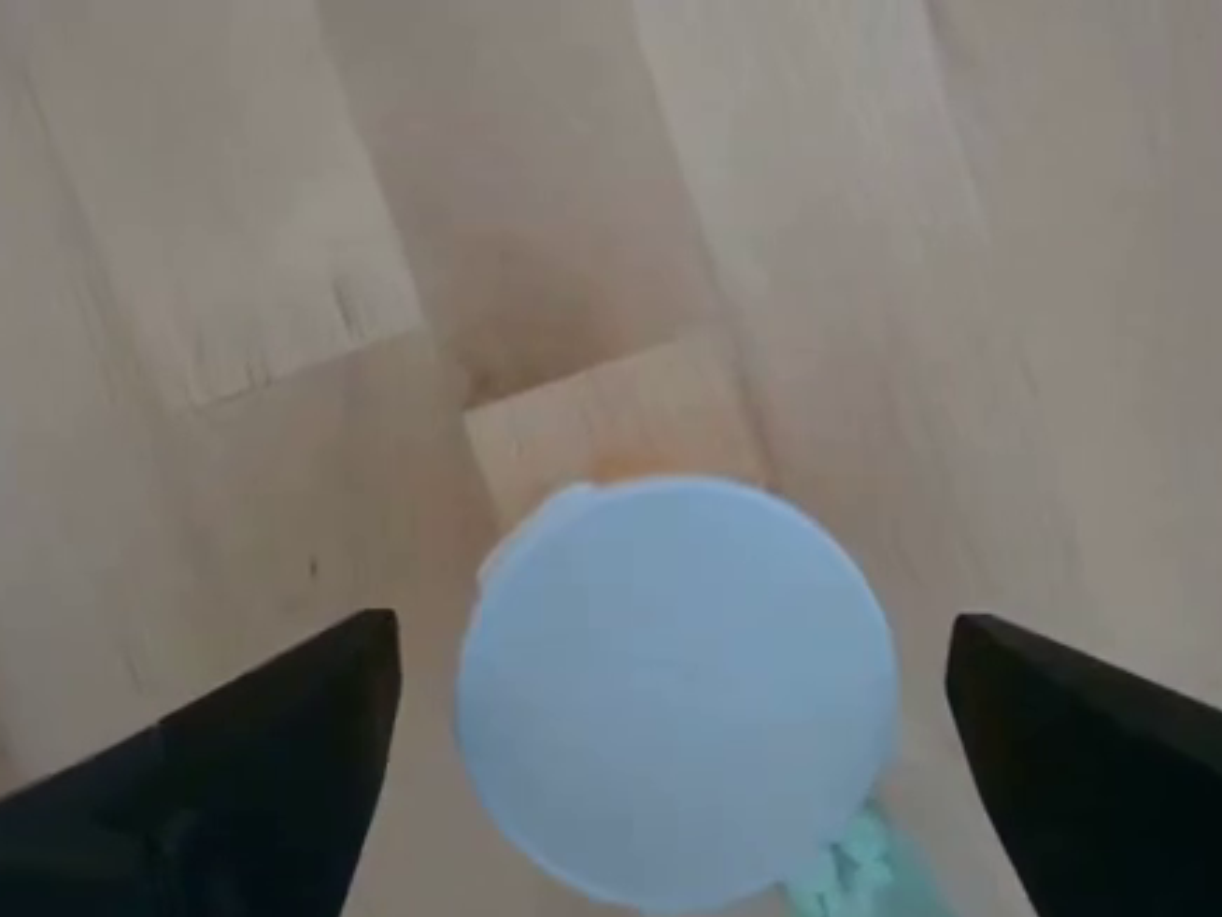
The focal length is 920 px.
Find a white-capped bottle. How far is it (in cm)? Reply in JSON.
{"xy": [679, 722], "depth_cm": 8.9}
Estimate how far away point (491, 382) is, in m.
0.153
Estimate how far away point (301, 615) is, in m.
0.157
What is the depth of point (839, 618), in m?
0.087
